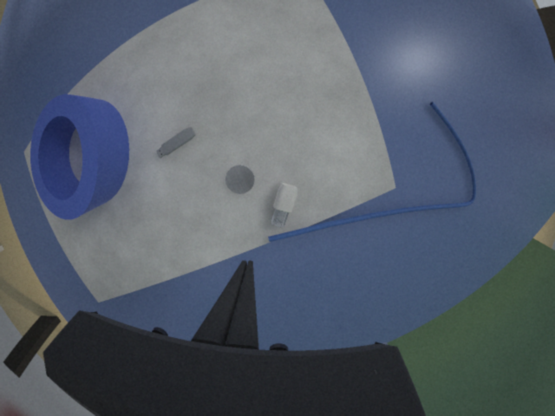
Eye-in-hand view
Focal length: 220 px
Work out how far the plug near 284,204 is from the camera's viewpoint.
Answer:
That's 18.1 centimeters.
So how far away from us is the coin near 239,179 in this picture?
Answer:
Depth: 18.3 centimeters.
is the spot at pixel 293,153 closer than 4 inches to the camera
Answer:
No
